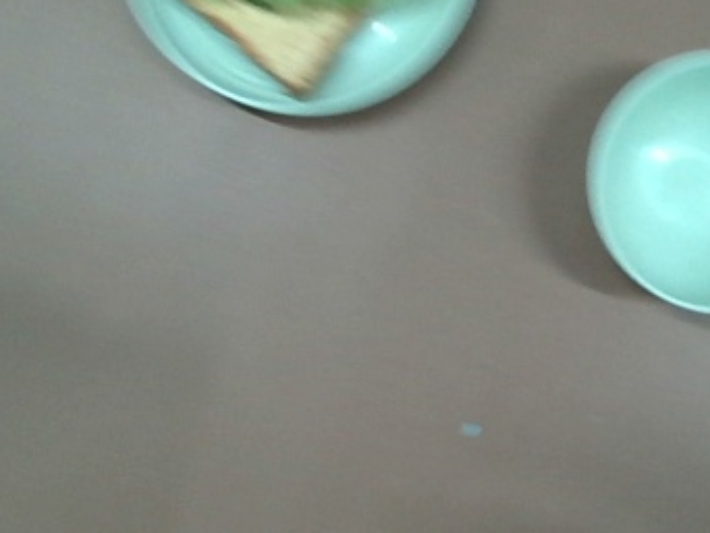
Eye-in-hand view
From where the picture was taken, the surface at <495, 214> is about 0.463m away.
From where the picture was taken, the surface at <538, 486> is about 0.454m away.
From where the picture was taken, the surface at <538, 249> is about 0.459m away.
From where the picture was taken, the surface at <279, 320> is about 0.473m away.
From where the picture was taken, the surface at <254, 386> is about 0.473m away.
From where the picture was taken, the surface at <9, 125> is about 0.494m away.
